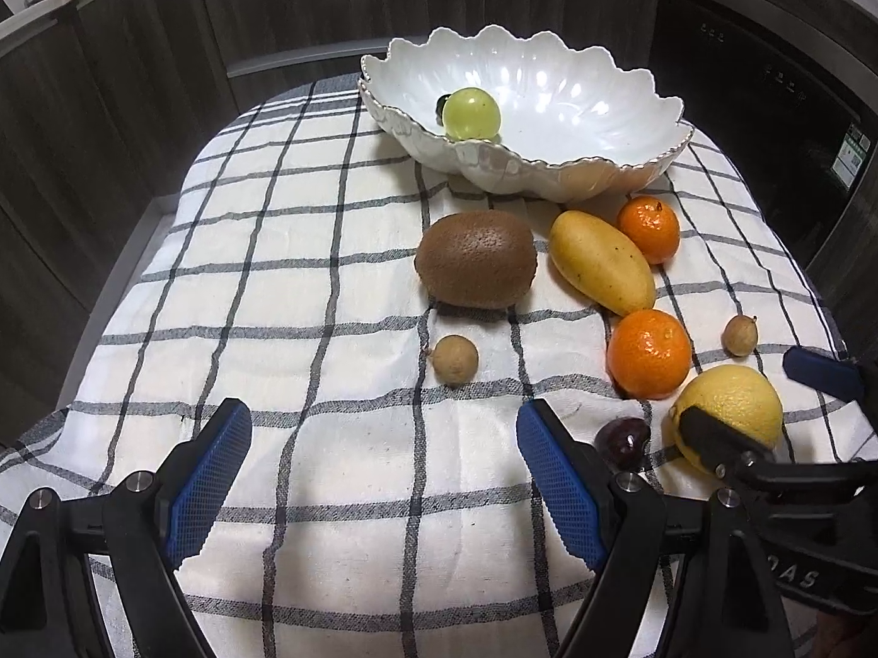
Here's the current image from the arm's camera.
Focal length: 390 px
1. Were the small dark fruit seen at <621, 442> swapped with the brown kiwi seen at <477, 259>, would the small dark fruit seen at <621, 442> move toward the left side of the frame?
Yes
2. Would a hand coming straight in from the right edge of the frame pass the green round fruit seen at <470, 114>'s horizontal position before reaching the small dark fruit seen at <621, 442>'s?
No
